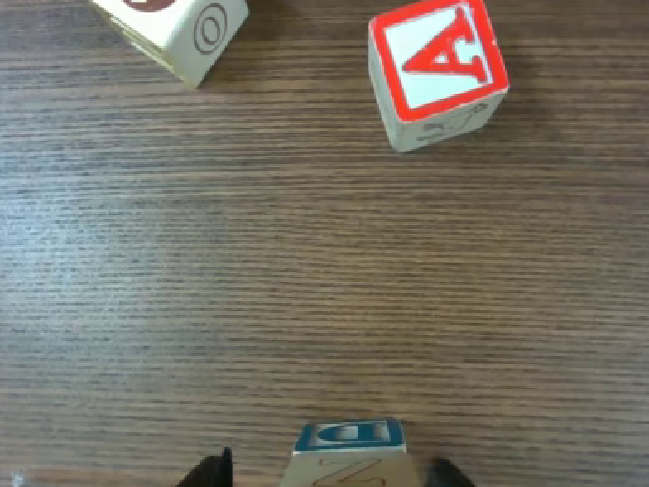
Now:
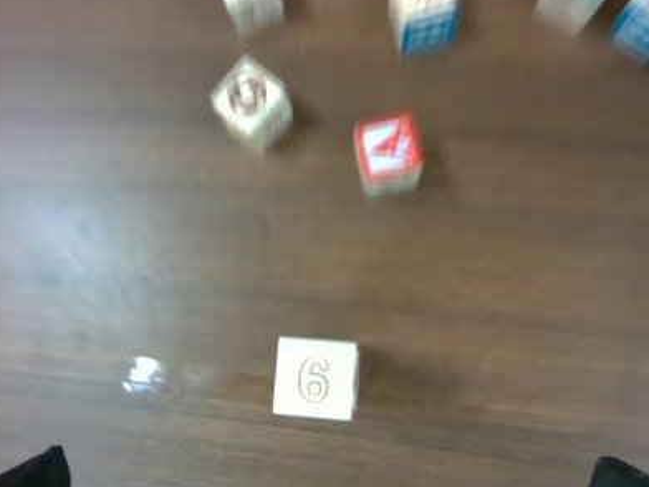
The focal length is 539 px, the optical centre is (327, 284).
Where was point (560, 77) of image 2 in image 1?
out of view
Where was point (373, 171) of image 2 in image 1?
[413, 104]
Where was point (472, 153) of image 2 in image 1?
[581, 57]
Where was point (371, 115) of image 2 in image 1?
[397, 2]
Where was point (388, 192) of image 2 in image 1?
[436, 141]
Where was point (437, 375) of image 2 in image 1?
[542, 463]
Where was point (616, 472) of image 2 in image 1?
on the gripper
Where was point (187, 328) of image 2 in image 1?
[99, 409]
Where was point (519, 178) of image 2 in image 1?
out of view
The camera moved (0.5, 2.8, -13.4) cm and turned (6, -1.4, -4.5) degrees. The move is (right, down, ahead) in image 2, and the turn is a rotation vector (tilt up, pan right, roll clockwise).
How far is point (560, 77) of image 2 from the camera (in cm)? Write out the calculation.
Match in image 1: out of view, so can't triangulate
Estimated depth ~ 30.3 cm
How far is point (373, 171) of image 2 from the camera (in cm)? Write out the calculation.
Match in image 1: (413, 104)
Lens distortion: small
Corrected for the turn = (413, 104) rotated by (-6, 1.4, 4.5) degrees = (435, 172)
Disparity in x = 435 - 373 = 62 px
Pixels from centre = 435 - 327 = 108 px
Depth = (focal length * move right - pixels from centre * move ahead) / disparity = (539 * 0.5 - 108 * (-13.4)) / 62 = (269.5 - (-1447.2)) / 62 = 1716.7 / 62 = 27.7 cm
